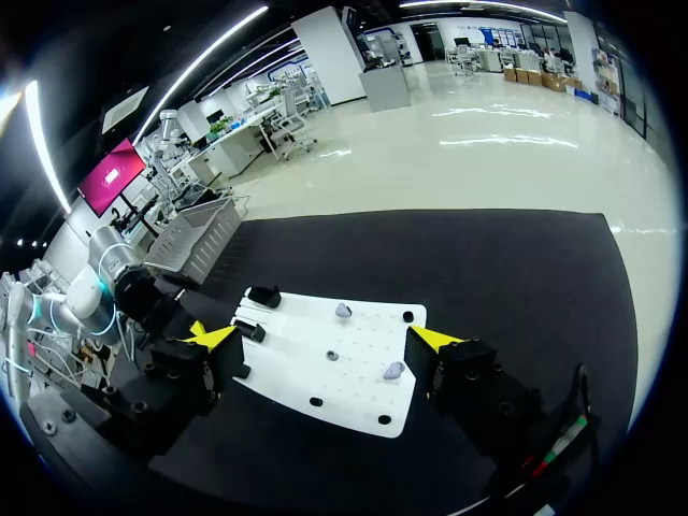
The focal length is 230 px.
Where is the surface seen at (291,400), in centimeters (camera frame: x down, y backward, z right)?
(18.1, -23.0, -4.8)

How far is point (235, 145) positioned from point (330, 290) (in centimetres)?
403.9

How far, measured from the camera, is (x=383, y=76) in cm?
281.6

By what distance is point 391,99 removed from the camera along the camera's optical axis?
3088mm

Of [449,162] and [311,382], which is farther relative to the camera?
[449,162]

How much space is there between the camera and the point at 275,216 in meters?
2.129

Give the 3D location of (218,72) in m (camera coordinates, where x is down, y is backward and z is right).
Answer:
(-4.958, -4.253, -3.119)

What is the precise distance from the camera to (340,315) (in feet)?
0.854

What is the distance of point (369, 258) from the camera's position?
34.1 centimetres

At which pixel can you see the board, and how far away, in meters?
[355,391], 0.215 meters

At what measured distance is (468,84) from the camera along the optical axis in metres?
3.196

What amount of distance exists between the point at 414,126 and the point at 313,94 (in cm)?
327.8

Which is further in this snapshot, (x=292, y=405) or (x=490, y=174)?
(x=490, y=174)

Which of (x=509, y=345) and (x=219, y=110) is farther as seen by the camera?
(x=219, y=110)

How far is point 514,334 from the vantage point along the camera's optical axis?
18.3 centimetres

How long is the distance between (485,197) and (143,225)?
9.024 ft

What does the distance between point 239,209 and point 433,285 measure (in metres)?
2.738

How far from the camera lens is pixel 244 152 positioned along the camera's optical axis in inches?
144.08
